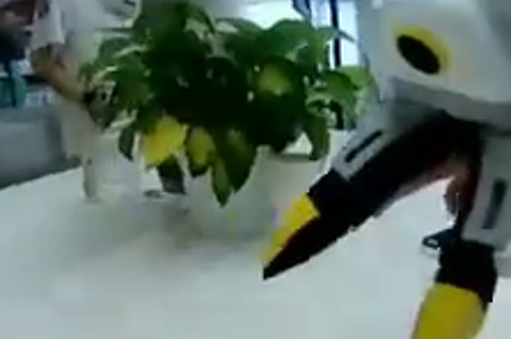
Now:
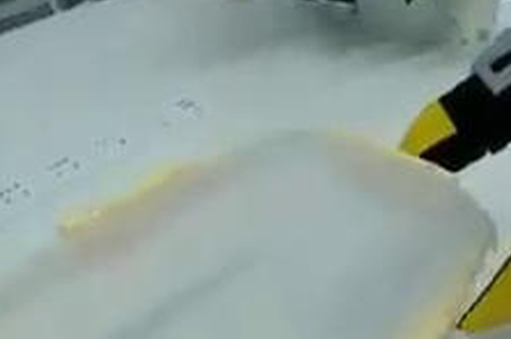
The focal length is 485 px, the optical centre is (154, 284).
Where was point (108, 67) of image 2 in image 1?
out of view
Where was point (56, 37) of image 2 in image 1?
out of view
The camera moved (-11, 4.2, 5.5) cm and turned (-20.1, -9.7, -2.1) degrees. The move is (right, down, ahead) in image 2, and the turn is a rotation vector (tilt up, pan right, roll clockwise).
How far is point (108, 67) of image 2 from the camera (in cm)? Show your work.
Same point in image 1: out of view, so can't triangulate
Depth ≈ 50.2 cm
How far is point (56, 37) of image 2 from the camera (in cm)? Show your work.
Same point in image 1: out of view, so can't triangulate
Depth ≈ 66.3 cm
